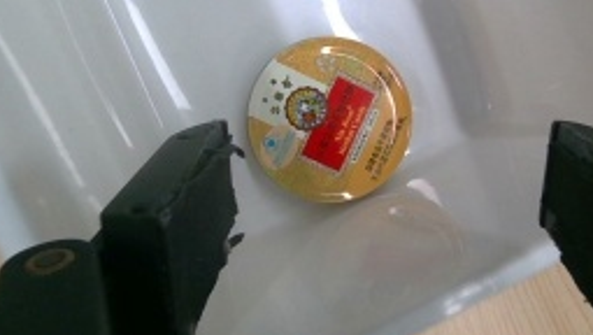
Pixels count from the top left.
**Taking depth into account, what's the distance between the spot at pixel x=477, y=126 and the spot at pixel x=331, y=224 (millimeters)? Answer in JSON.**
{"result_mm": 85}

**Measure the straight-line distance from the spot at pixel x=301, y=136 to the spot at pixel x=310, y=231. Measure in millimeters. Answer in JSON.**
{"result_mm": 43}

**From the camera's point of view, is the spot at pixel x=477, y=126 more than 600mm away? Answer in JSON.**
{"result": false}

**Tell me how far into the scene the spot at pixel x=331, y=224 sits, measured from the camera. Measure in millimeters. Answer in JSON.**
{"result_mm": 225}

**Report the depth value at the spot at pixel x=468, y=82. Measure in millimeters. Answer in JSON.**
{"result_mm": 234}

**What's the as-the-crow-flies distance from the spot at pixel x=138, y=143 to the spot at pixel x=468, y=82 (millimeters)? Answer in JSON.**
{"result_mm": 154}

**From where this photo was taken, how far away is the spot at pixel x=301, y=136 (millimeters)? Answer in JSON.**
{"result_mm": 211}

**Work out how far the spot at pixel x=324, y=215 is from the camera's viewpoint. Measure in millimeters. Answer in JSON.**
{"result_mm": 230}

